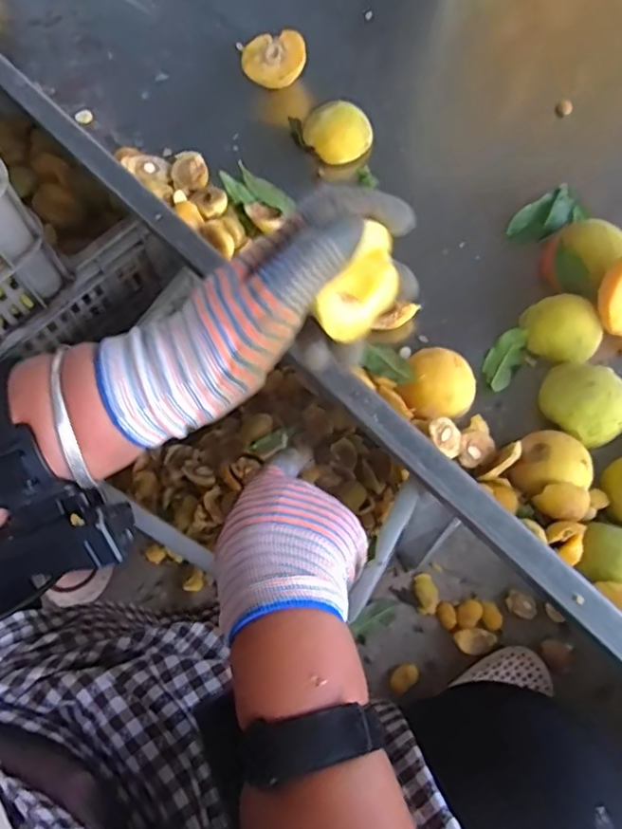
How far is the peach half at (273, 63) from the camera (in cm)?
59.2
